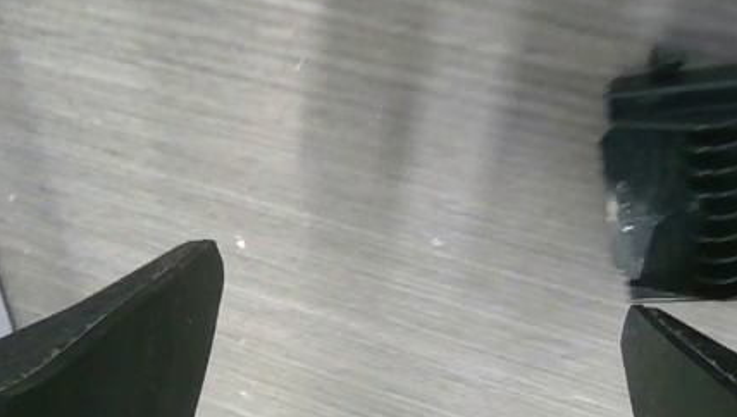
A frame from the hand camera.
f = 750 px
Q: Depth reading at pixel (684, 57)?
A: Relative to the camera, pixel (684, 57) sits at a depth of 5.6 in.
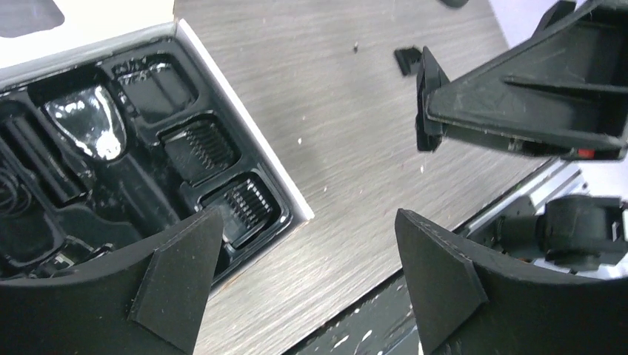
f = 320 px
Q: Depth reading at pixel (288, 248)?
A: Relative to the camera, pixel (288, 248) sits at a depth of 13.1 in.
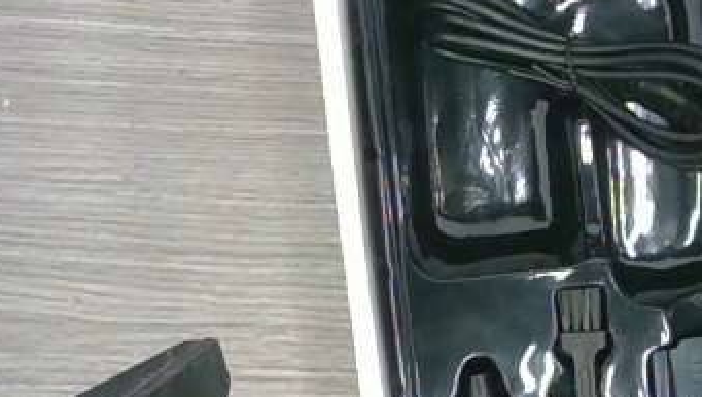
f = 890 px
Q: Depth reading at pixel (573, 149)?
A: Relative to the camera, pixel (573, 149) sits at a depth of 10.4 in.
